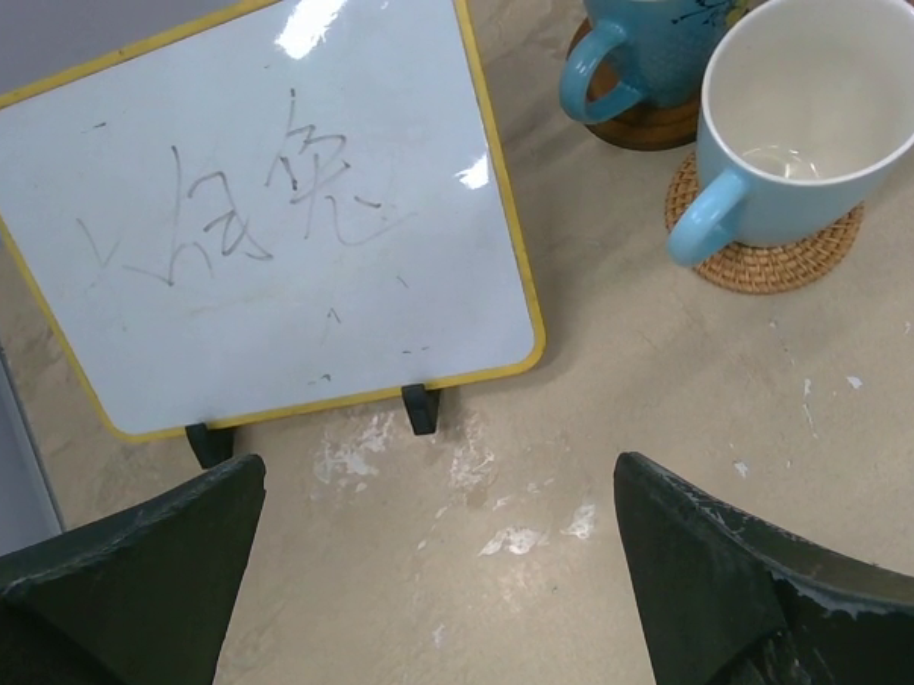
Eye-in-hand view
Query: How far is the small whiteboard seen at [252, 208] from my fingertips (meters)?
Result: 0.229 m
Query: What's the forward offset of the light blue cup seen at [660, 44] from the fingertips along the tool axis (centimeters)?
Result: 21.8 cm
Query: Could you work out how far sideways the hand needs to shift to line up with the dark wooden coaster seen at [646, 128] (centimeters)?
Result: right 11.3 cm
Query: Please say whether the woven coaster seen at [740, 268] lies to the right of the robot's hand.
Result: yes
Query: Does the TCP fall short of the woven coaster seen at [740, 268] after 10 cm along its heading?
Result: yes
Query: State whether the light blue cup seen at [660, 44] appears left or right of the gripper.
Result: right
